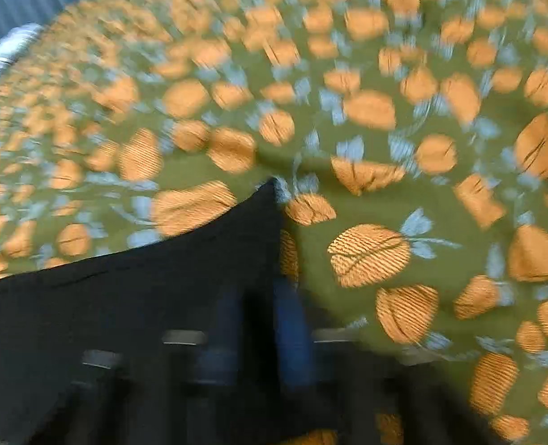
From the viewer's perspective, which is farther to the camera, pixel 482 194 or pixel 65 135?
pixel 65 135

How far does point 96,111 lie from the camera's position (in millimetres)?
257

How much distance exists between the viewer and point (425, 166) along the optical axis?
0.15 meters

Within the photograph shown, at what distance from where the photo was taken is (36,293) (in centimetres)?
15.4

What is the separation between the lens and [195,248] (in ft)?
0.50

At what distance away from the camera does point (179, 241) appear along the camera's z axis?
15.7 cm

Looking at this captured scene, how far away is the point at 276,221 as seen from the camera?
0.493 feet

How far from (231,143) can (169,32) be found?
0.931ft

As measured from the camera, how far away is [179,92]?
0.23 metres

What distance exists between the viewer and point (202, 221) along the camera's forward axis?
0.533ft

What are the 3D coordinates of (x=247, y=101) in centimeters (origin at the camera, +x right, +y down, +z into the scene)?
(-2.0, -9.7, 20.6)

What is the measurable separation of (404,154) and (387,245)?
0.07 meters

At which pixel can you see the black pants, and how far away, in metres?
(72, 321), 0.141 metres

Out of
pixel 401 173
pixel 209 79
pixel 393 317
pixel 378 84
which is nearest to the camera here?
pixel 393 317

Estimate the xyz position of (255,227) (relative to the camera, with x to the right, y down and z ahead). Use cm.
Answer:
(-1.0, 0.3, 15.1)

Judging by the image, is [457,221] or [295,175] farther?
[295,175]

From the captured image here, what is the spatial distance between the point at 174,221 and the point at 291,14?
0.29m

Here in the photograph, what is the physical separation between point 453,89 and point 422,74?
3.1cm
